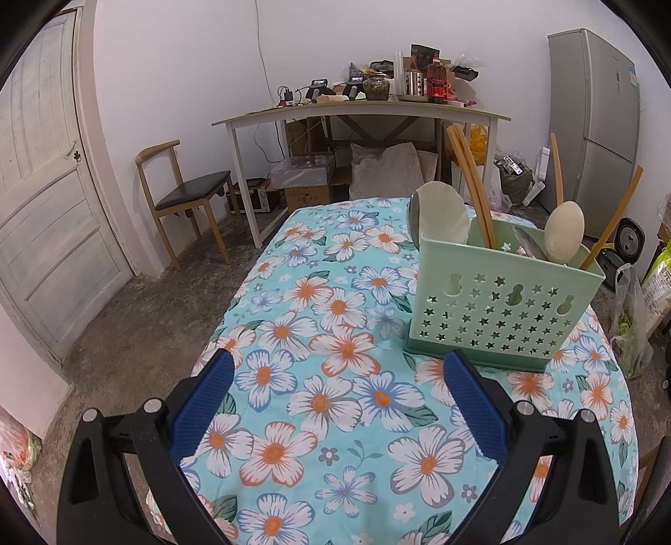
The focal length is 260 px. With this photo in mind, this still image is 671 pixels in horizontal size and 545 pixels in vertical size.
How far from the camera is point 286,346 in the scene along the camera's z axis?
26.6 cm

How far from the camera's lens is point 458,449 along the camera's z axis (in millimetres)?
167

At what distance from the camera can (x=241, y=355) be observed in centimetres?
25.9

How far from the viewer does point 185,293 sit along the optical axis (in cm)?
113.0

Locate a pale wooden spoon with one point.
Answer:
(564, 233)

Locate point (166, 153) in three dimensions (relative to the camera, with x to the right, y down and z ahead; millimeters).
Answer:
(-971, -697, 1147)

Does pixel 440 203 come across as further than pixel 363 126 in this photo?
No

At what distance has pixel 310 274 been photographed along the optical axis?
35.5 centimetres

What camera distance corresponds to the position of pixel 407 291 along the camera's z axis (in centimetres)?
32.6

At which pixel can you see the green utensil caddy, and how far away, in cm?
[499, 302], 18.9 cm

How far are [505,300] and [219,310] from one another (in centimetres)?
106.8

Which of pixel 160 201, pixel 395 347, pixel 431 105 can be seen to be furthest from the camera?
pixel 160 201

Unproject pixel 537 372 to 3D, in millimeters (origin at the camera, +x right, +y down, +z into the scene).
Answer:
(226, 109, 208)

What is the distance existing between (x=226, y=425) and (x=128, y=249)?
153.1 centimetres

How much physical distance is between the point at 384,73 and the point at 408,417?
1980 mm

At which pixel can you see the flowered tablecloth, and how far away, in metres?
(327,335), 0.267 metres

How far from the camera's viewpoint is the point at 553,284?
0.515 ft

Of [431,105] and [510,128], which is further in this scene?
[510,128]

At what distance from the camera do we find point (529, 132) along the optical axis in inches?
57.00

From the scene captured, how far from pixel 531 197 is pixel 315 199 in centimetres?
171.4
